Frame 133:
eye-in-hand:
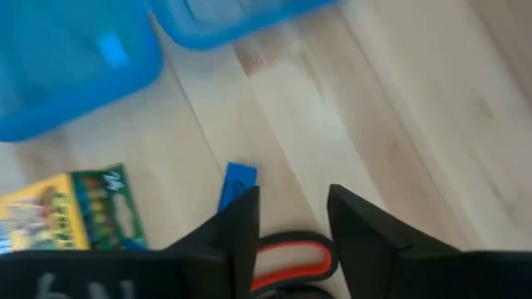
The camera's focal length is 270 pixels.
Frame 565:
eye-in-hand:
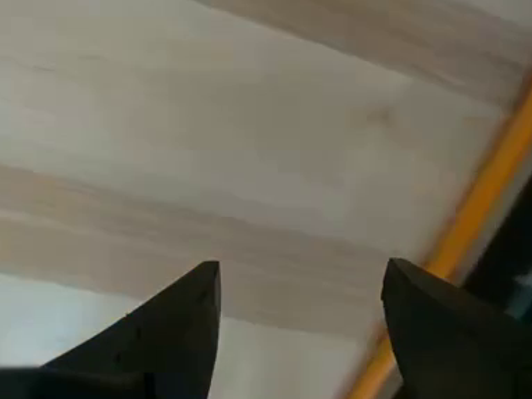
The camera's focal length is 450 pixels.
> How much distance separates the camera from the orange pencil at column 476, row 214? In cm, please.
The camera is 14.0 cm from the orange pencil at column 476, row 214.
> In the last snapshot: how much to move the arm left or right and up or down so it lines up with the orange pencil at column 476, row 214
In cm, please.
Shift it 5.7 cm to the right and 0.3 cm up.
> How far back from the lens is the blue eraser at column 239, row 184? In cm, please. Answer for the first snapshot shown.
Roughly 17.7 cm from the viewpoint.
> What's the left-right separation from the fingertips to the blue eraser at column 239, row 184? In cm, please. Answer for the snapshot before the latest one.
Roughly 2.9 cm to the left for the blue eraser at column 239, row 184.
